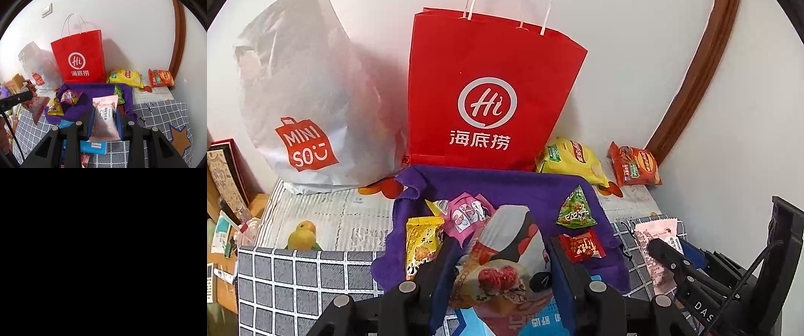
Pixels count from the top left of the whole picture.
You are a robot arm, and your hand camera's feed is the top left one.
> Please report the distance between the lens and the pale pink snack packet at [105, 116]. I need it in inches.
4 in.
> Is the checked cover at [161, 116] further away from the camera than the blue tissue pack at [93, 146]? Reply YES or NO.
YES.
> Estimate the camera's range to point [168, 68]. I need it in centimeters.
43 cm.
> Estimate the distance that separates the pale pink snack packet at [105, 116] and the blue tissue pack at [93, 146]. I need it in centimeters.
13 cm.
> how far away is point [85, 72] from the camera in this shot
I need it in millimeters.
356 mm.
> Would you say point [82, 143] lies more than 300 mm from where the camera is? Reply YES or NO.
NO.
